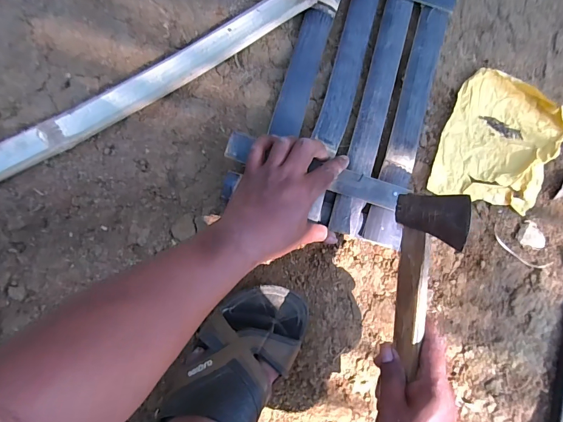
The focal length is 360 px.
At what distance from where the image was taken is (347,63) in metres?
0.434

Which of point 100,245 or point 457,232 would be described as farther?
point 100,245

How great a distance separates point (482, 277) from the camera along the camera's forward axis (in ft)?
1.431

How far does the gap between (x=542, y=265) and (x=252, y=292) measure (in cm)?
37.4

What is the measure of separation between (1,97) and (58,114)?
0.222 ft

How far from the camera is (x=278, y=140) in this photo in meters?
0.387

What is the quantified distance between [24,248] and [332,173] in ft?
1.204

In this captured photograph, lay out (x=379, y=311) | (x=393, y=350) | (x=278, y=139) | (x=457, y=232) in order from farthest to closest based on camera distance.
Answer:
(x=379, y=311)
(x=278, y=139)
(x=393, y=350)
(x=457, y=232)

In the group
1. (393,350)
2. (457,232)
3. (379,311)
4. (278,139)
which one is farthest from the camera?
(379,311)

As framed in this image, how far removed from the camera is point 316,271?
17.55 inches

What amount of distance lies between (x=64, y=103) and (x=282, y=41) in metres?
0.268

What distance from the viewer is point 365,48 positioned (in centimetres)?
44.6

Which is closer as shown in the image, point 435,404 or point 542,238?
point 435,404

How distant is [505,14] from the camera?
0.450 metres

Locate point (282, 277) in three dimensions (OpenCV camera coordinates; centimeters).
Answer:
(0.3, 8.3, 44.6)

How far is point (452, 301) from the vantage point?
43.4cm

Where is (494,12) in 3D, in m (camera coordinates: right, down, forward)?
(0.283, -0.264, 0.451)

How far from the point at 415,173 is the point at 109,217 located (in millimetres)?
379

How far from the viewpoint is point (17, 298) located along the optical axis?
448 millimetres

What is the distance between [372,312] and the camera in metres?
0.437

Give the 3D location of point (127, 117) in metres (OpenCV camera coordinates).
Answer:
(-0.180, -0.111, 0.453)

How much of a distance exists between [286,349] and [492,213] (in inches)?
12.24

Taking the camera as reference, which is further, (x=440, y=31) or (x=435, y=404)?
(x=440, y=31)
